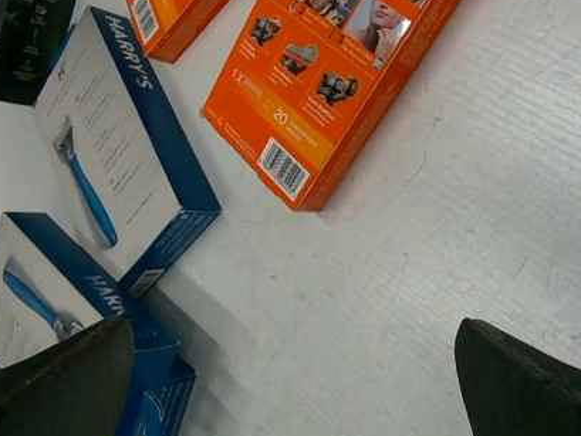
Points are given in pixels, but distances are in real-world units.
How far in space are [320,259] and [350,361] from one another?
5.8 cm

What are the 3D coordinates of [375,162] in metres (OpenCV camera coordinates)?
(0.044, -0.028, 0.292)

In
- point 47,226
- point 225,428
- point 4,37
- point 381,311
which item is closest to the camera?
point 381,311

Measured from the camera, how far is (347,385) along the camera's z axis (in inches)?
11.72

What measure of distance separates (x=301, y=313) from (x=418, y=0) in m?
0.173

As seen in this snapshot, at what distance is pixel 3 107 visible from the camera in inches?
23.05

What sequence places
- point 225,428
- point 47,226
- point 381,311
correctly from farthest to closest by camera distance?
point 47,226, point 225,428, point 381,311

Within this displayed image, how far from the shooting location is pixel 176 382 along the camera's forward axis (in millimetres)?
362

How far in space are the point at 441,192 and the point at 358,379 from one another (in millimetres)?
108

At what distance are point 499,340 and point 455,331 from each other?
0.148 metres

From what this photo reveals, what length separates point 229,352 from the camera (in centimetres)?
35.8

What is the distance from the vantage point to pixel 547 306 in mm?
233

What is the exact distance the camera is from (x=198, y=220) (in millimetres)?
360

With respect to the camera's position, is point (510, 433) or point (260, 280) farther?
point (260, 280)

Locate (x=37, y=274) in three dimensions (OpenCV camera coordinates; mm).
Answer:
(-174, 39, 383)

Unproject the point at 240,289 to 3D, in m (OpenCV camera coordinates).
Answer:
(-0.031, 0.045, 0.353)

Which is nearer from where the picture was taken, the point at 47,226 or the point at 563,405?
the point at 563,405

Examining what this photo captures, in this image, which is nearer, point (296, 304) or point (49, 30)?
point (296, 304)

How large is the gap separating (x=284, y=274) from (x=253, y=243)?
0.031 m

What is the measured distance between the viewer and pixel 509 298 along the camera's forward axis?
0.244 meters

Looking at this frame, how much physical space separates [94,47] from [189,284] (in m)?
0.183

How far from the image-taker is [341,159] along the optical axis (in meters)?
0.289

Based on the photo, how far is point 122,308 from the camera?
1.153ft
